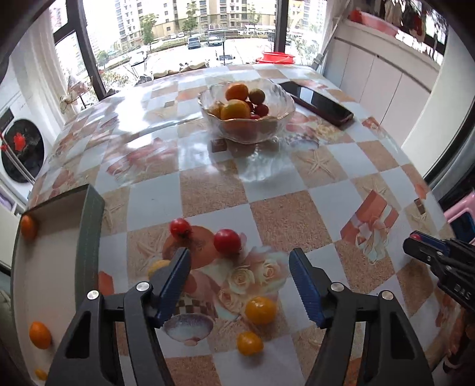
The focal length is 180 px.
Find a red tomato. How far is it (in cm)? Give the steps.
Pixel: (226, 241)
Opposite edges: (213, 241), (240, 241)
Size in pixels = 240 − 213 = 27 px
True size ≈ 2.1 cm
Depth = focal length × true size / size in pixels = 180 × 2.1 / 27 = 14.0 cm
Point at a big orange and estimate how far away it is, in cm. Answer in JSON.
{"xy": [234, 109], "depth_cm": 18.6}
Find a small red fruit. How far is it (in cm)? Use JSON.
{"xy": [261, 110], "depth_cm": 24.0}
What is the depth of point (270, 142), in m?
0.229
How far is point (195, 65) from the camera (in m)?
1.253
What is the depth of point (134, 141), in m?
0.241
